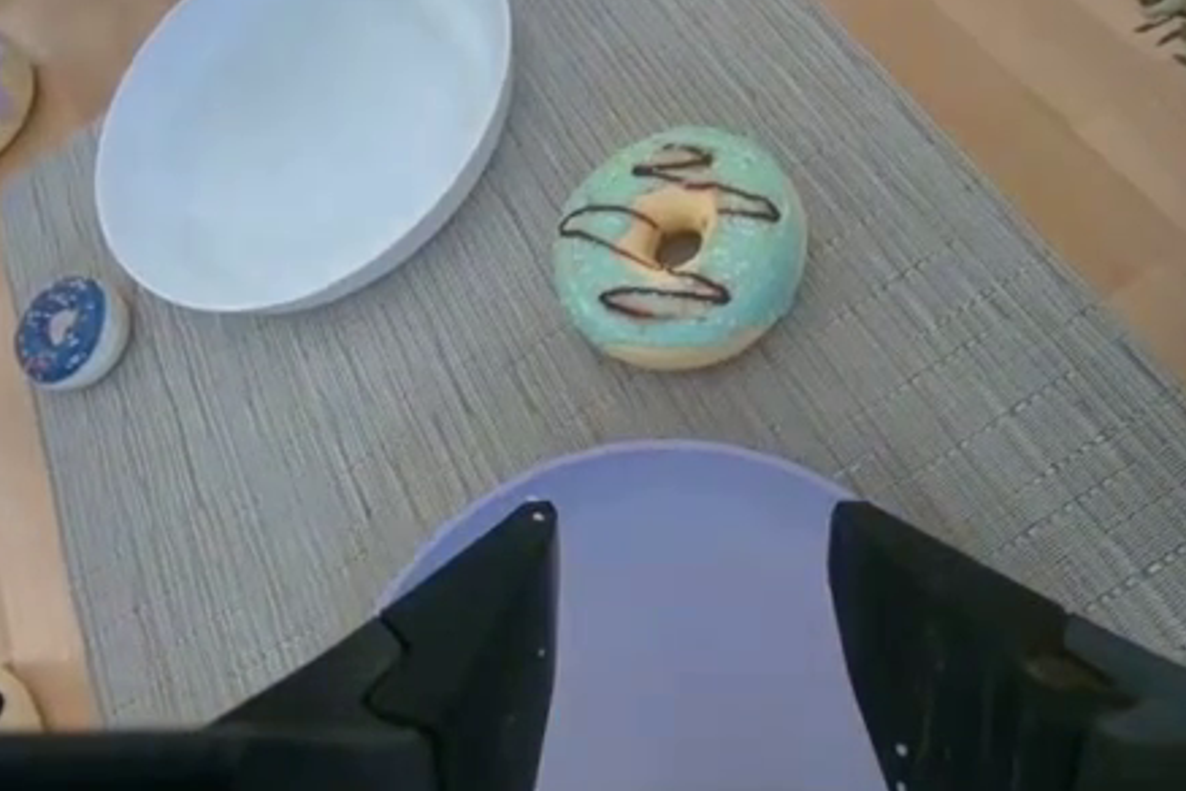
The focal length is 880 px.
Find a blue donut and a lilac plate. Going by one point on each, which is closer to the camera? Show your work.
Blue donut: pixel (74, 321), depth ≈ 36.8 cm
Lilac plate: pixel (705, 749), depth ≈ 25.3 cm
Compare the depths: 25.3 < 36.8
Closer to the camera: lilac plate
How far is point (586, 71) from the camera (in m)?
0.35
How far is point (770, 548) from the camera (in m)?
0.26
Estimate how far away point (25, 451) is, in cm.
37.4
